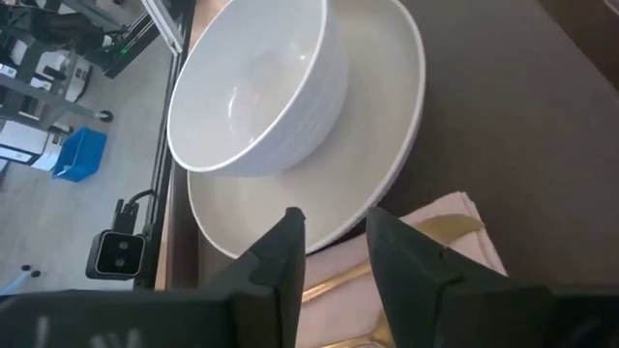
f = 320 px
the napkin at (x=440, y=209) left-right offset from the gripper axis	6 cm to the right
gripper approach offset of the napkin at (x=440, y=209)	5 cm
